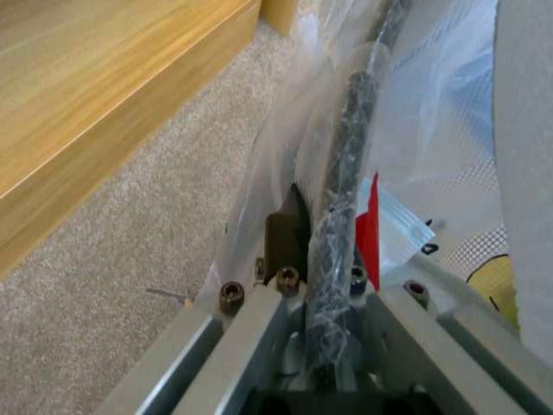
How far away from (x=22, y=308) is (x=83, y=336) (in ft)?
0.23

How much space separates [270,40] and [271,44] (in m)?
0.01

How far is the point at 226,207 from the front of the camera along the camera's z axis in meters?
0.48

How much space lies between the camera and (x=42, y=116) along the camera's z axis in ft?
1.06

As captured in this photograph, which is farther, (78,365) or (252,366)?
(78,365)

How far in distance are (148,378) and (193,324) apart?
0.02m

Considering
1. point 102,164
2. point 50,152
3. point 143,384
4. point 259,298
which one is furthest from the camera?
point 102,164

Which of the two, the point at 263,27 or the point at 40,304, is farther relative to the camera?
the point at 263,27

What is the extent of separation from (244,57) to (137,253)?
0.41m

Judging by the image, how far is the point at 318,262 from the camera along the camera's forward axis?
92 millimetres

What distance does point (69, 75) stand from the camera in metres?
0.36

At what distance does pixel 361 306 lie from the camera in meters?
0.10

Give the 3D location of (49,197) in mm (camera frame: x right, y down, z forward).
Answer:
(-270, -11, 332)

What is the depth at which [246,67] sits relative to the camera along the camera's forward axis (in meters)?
0.63

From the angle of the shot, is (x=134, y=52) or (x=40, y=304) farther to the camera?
(x=134, y=52)

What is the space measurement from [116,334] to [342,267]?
1.162 feet

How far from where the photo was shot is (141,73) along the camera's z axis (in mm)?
402

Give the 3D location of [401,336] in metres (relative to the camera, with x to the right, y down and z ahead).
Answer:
(0.037, 0.028, 0.081)

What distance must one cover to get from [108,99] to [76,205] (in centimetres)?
11.6

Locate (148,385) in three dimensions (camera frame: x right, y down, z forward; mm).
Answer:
(-31, 32, 68)

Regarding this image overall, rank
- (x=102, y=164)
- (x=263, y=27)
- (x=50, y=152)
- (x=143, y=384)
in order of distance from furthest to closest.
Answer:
(x=263, y=27) → (x=102, y=164) → (x=50, y=152) → (x=143, y=384)

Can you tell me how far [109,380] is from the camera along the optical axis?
328mm

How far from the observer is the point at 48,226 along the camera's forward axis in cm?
34.6
